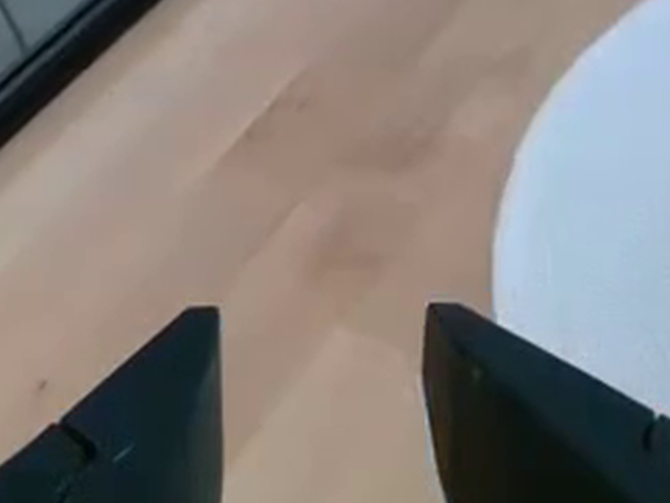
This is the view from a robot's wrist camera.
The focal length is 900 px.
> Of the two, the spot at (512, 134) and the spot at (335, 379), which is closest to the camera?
the spot at (335, 379)
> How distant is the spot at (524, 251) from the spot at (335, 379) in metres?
about 0.077 m
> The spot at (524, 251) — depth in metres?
about 0.312 m
